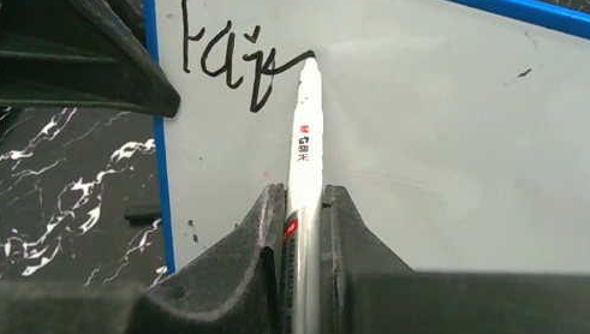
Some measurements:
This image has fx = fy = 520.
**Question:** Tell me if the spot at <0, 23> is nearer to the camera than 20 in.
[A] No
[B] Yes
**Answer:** [B]

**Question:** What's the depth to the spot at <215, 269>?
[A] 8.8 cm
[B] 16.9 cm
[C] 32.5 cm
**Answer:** [A]

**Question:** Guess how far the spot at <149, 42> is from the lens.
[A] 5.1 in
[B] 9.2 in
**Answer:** [B]

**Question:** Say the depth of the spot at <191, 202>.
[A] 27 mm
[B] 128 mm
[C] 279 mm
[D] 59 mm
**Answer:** [C]

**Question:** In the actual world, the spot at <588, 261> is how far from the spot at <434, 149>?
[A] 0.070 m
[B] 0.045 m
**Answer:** [A]

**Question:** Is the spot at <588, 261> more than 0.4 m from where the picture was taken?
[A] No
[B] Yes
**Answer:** [A]

